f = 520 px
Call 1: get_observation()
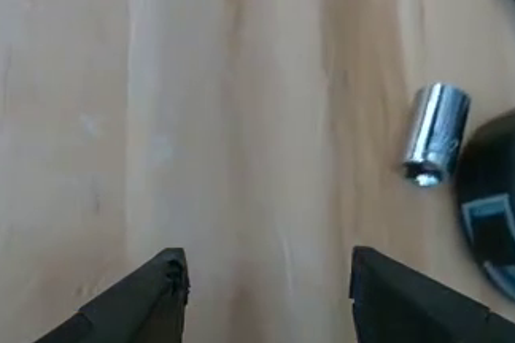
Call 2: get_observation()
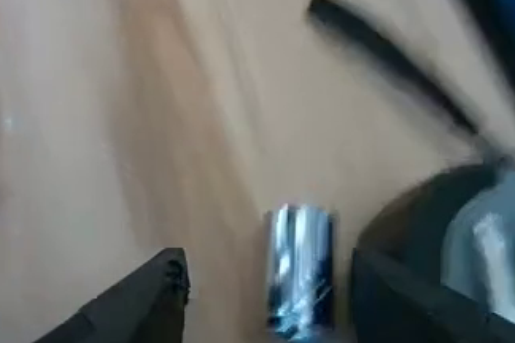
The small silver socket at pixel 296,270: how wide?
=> roughly 0.014 meters
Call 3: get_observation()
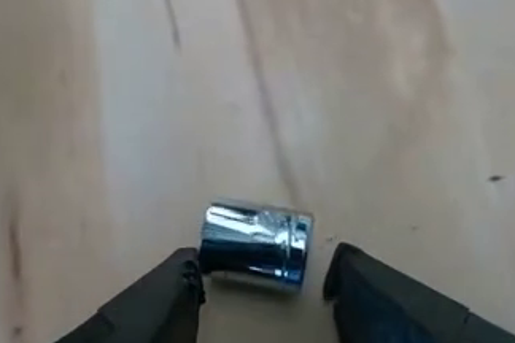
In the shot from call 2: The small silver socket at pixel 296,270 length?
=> roughly 0.029 meters
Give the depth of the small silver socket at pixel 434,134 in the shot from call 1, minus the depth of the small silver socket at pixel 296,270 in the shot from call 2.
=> 0.040 meters
